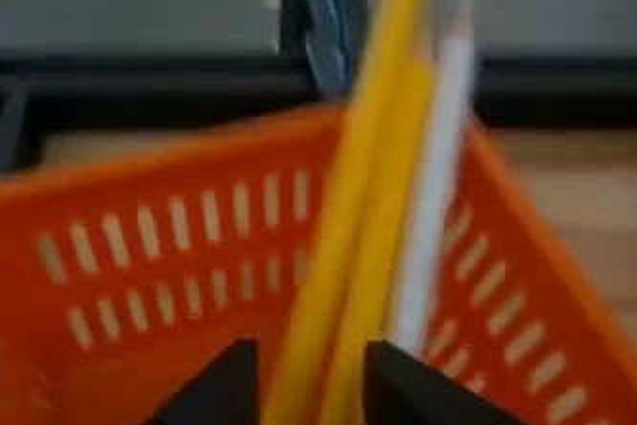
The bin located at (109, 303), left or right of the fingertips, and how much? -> 4.6 centimeters left.
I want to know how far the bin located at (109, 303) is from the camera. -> ~14.3 centimeters.
